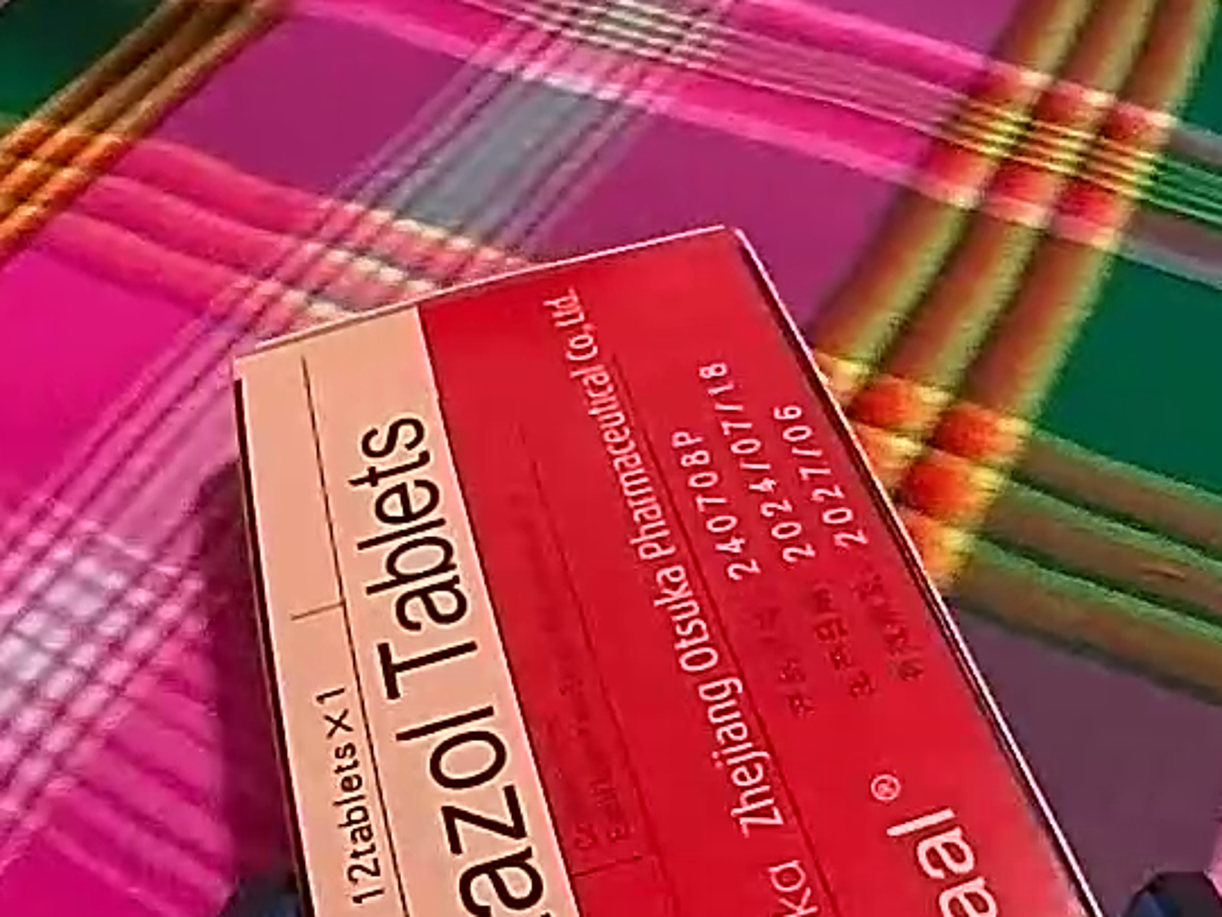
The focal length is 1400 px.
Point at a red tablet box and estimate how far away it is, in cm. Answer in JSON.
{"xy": [655, 773], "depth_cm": 11.1}
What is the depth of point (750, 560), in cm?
12.4
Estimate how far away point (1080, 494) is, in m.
0.15
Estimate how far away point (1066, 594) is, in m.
0.14
